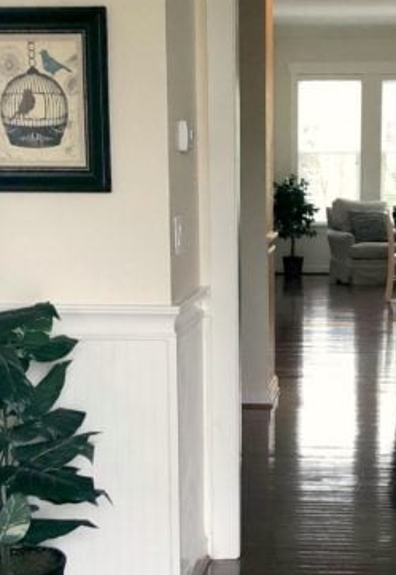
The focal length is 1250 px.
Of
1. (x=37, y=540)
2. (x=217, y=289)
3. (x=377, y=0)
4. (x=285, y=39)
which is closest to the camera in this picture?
(x=37, y=540)

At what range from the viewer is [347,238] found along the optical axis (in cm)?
1342

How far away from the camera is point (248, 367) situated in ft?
24.2

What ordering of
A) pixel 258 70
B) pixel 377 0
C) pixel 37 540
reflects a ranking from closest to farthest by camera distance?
pixel 37 540
pixel 258 70
pixel 377 0

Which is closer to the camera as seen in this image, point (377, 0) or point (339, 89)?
point (377, 0)

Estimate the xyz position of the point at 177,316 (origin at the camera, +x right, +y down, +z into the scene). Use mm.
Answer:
(-66, 92, 3976)

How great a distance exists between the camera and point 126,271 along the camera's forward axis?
155 inches

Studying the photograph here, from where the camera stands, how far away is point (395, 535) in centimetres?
489

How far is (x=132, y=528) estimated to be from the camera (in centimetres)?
401

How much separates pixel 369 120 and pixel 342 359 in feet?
18.6

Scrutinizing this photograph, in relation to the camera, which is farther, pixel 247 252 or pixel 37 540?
pixel 247 252

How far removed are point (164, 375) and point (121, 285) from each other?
1.03ft

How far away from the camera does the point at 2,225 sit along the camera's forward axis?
397 cm

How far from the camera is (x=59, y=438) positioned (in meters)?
3.67

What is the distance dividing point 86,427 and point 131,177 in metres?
0.81

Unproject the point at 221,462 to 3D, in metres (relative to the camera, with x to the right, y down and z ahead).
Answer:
(0.09, 0.64, 4.59)

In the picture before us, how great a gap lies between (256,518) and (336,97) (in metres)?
9.52

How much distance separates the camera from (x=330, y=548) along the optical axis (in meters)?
4.74

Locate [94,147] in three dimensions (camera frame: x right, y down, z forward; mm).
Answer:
(-318, -429, 3888)

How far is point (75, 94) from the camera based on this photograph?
3.90 meters

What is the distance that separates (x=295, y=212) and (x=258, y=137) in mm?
6644

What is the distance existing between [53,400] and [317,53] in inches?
427
